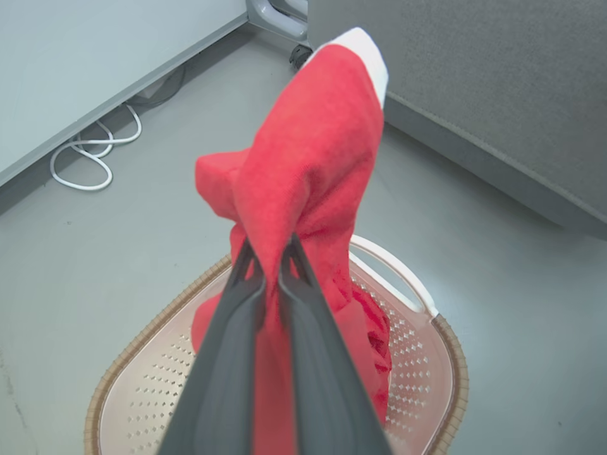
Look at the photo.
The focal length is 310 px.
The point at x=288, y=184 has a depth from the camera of 8.3 cm.
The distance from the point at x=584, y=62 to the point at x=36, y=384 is 72.3 cm.
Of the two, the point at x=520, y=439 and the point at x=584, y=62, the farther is the point at x=520, y=439.
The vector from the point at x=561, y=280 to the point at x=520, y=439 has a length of 21.5 cm.
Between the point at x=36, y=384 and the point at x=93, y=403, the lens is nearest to the point at x=93, y=403.
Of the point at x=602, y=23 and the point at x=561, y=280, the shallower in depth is the point at x=602, y=23.
